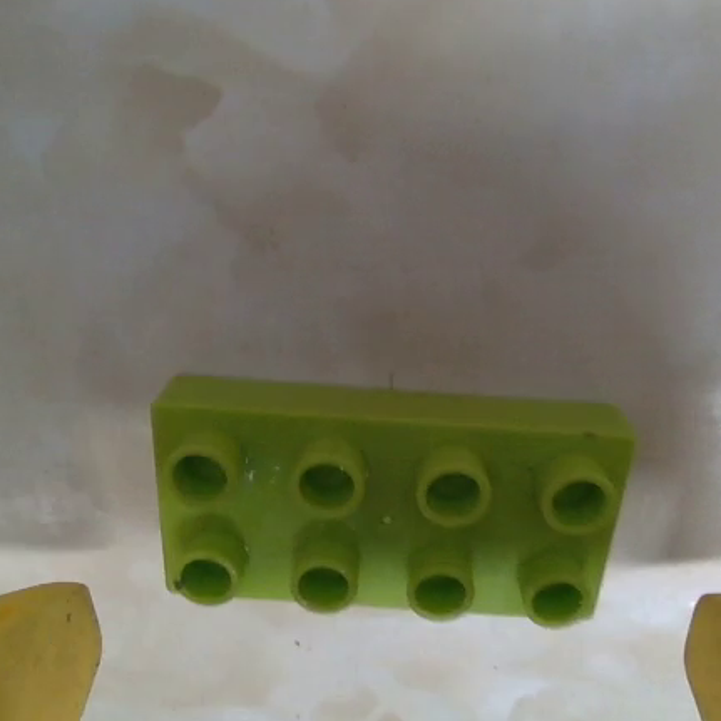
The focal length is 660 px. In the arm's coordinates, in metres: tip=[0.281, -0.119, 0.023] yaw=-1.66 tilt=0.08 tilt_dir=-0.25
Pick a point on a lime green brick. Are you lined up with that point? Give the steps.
Lime green brick: pixel (323, 497)
Where the gripper would land: (394, 611)
Gap right in the picture: about -0.010 m
Gap up in the picture: about 0.020 m
Picture right, in the arm's axes = (cos(yaw), sin(yaw)) = (cos(-1.66), sin(-1.66)) = (-0.089, -0.996)
Picture up, in the arm's axes = (-sin(yaw), cos(yaw)) = (0.996, -0.089)
Move = gap right * picture right + gap up * picture up = -0.010 * (-0.089, -0.996) + 0.020 * (0.996, -0.089) = (0.021, 0.008) m
Target = tip + move = (0.281, -0.119) + (0.021, 0.008) = (0.302, -0.111) m
Length of the move = sqrt(0.021^2 + 0.008^2) = 0.022 m
Lined up (within 0.02 m)? 0.022 >= 0.02, so no
